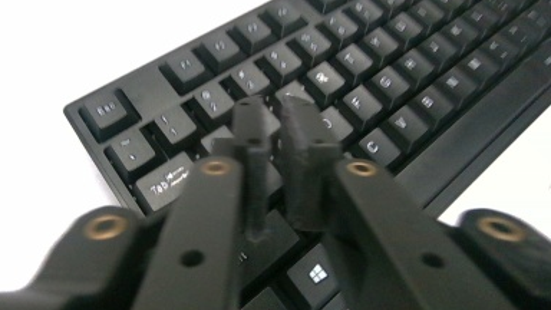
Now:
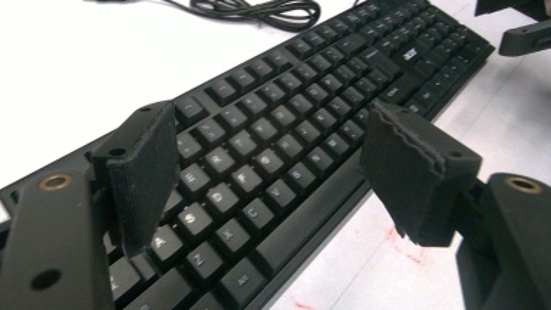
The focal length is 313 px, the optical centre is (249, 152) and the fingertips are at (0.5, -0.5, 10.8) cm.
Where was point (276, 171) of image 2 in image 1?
[399, 97]
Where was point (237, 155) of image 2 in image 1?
[348, 74]
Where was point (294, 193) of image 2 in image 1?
[426, 125]
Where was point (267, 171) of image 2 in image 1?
[388, 96]
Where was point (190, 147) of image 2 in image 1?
[287, 60]
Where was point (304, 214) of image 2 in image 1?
[436, 156]
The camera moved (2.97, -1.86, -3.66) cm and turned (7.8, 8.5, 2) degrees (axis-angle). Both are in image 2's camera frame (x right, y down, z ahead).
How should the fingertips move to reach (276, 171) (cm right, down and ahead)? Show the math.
In image 1: (399, 97)
Lens distortion: small
Without the rotation = (399, 97) rotated by (-7.8, -8.5, -2) degrees = (342, 138)
Parallax in x = 342 - 276 = 66 px
Pixels from centre = 342 - 249 = 93 px
Depth = (focal length × move right - pixels from centre × move ahead) / parallax = (313 × 2.97 - 93 × (-3.66)) / 66 = (929.61 - (-340.38)) / 66 = 1269.99 / 66 = 19.2 cm
Right of the camera = (x - centre x) × depth / focal length = (276 - 249) × 19.2 / 313 = 1.7 cm
Down from the camera = (y - centre y) × depth / focal length = (171 - 152) × 19.2 / 313 = 1.2 cm
From the fingertips = (right, down, depth) - fingertips = (1.7, 1.2, 19.2) - (0.5, -0.5, 10.8) = (1.2, 1.7, 8.4) cm
If I closed now, would that point be between the fingertips? no
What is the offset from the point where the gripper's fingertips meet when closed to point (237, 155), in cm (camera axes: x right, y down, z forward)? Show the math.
In image 1: (348, 74)
Lens distortion: small
Without the rotation = (348, 74) rotated by (-7.8, -8.5, -2) degrees = (295, 118)
Parallax in x = 295 - 237 = 58 px
Pixels from centre = 295 - 249 = 46 px
Depth = (focal length × move right - pixels from centre × move ahead) / parallax = (313 × 2.97 - 46 × (-3.66)) / 58 = (929.61 - (-168.36)) / 58 = 1097.97 / 58 = 18.9 cm
Right of the camera = (x - centre x) × depth / focal length = (237 - 249) × 18.9 / 313 = -0.7 cm
Down from the camera = (y - centre y) × depth / focal length = (155 - 152) × 18.9 / 313 = 0.2 cm
From the fingertips = (right, down, depth) - fingertips = (-0.7, 0.2, 18.9) - (0.5, -0.5, 10.8) = (-1.2, 0.7, 8.1) cm
If I closed now, would that point be between the fingertips? no
